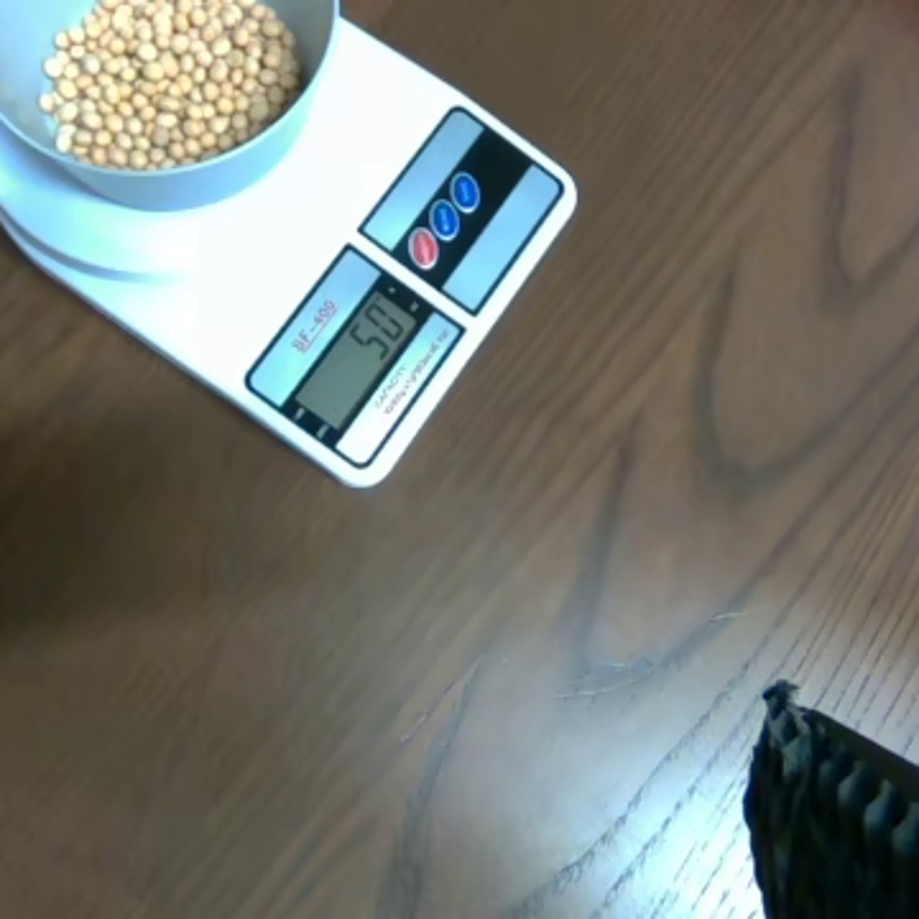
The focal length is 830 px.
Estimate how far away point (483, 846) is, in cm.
28.9
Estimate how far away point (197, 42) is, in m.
0.29
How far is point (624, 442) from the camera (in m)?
0.32
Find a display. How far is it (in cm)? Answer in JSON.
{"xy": [379, 330], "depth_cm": 30.8}
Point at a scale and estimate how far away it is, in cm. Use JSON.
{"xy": [322, 289], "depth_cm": 30.7}
